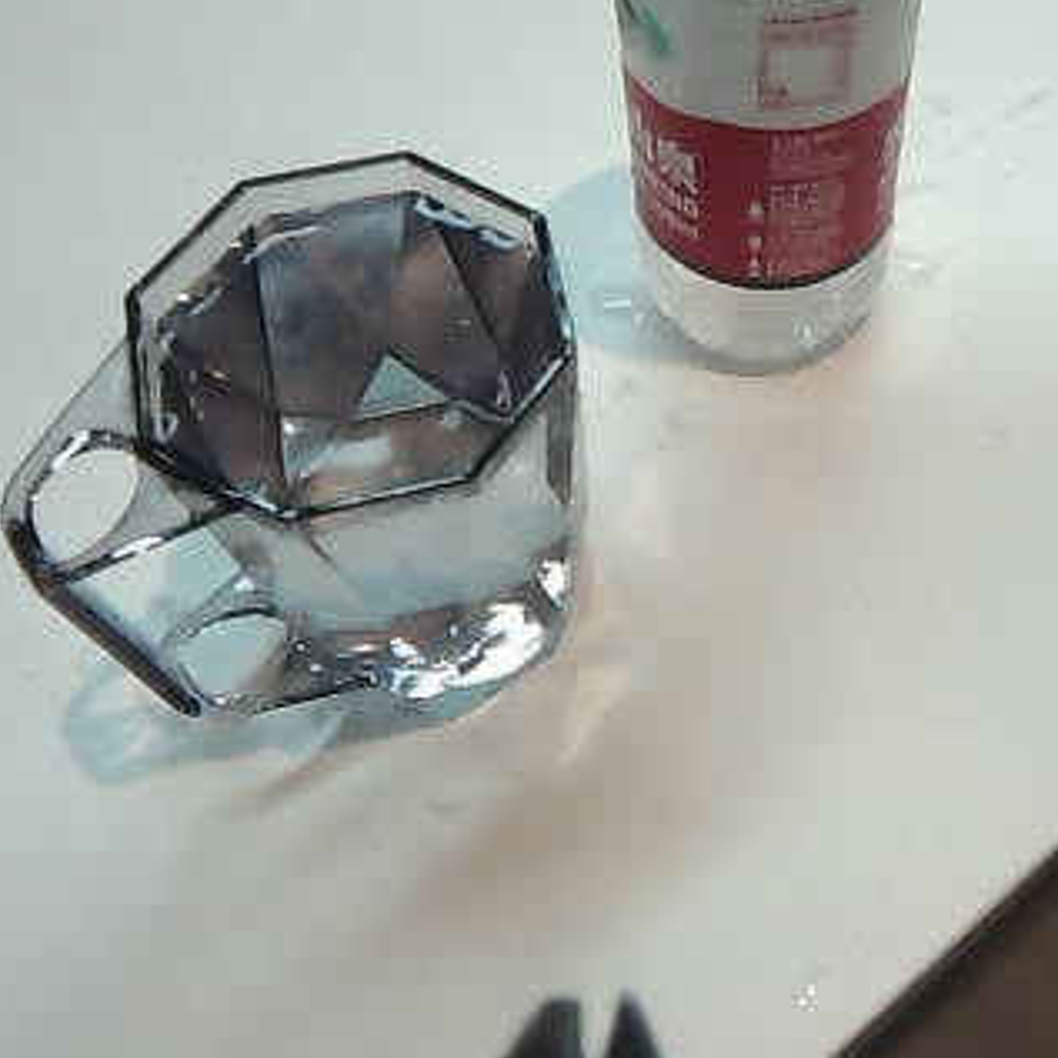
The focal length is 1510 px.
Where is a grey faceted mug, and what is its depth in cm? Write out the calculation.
Position in the image: (412, 498)
Endpoints: (41, 438), (575, 438)
Apparent size = 575 - 41 = 534 px
Real size ≈ 9.4 cm
Depth = focal length × real size / apparent size = 1510 × 9.4 / 534 = 26.6 cm
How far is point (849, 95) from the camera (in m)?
0.311
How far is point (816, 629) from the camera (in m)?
0.354
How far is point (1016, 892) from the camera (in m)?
0.322
